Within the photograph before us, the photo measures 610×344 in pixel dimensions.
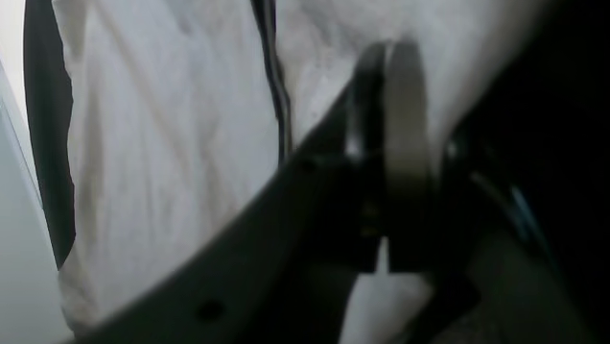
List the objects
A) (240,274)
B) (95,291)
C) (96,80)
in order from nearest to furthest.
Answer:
(240,274)
(96,80)
(95,291)

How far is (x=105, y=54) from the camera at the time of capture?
370 mm

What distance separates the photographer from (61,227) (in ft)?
2.04

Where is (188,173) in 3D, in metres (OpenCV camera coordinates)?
(-0.058, 0.000, 0.294)

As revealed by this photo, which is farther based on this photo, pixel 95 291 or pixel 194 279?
pixel 95 291

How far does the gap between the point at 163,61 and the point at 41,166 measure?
354mm

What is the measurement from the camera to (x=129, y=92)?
13.68 inches

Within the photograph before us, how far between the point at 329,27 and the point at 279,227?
0.288ft

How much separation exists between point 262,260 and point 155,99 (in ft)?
0.84

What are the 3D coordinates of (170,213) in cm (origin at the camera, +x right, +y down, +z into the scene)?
(-7.5, 2.3, 33.7)

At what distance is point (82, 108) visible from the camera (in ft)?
1.45

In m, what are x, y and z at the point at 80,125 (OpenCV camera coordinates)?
(-0.171, -0.039, 0.460)

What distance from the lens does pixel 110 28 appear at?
348 mm

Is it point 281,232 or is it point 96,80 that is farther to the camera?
point 96,80

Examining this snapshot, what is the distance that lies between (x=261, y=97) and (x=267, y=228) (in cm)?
13.7

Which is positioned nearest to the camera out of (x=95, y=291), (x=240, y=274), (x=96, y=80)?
(x=240, y=274)

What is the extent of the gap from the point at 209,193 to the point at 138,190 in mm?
129

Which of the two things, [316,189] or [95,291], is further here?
[95,291]

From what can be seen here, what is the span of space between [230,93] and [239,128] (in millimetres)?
15

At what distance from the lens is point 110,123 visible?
40.8 centimetres

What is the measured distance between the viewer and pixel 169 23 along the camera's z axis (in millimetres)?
267

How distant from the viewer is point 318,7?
0.15 m

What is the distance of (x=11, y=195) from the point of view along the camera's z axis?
2.878 feet
